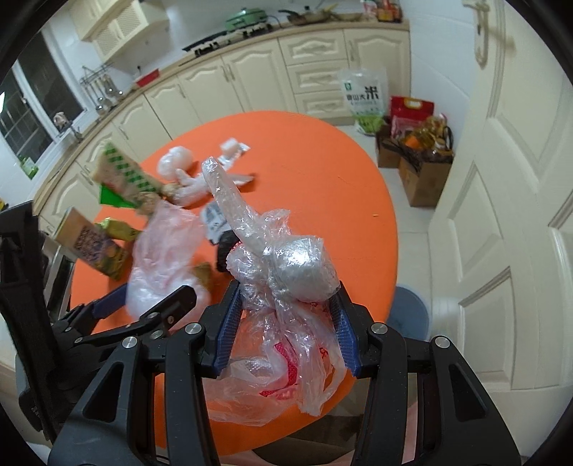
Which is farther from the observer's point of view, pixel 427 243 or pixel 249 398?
pixel 427 243

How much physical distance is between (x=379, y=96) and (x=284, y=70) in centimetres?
64.0

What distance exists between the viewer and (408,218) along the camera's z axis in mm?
978

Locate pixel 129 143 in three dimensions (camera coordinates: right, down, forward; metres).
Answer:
(-1.244, -0.701, 1.342)

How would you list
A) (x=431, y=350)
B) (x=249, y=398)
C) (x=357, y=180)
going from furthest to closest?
(x=357, y=180) > (x=249, y=398) > (x=431, y=350)

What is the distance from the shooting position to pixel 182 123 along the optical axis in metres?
1.64

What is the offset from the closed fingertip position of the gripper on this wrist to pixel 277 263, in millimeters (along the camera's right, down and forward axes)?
(-4, -22, -31)

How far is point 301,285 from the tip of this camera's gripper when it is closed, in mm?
37

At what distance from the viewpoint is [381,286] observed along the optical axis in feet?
0.54

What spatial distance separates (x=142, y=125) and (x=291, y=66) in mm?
1294

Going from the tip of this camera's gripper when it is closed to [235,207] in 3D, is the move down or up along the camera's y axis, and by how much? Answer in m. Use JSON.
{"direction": "up", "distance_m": 0.049}

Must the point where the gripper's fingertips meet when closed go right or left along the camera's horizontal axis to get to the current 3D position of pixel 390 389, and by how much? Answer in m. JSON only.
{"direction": "right", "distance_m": 0.029}

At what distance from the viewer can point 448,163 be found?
720 mm

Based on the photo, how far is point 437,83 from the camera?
69.5cm

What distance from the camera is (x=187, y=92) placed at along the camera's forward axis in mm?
1377

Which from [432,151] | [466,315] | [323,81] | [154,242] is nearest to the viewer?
[154,242]

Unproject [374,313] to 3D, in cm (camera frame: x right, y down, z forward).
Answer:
(7.0, 6.4, 15.4)

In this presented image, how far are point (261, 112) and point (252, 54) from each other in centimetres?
117.3

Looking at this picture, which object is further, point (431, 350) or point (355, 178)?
point (355, 178)

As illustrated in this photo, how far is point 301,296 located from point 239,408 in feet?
0.25

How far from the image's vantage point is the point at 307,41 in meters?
0.99

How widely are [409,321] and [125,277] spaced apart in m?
0.78

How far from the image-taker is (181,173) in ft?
0.91

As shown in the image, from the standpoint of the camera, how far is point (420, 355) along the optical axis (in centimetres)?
6.1

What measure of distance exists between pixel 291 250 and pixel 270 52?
1.52 metres

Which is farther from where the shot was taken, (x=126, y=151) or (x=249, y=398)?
(x=126, y=151)

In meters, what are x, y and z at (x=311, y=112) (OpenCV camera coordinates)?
(0.191, -0.867, 1.437)
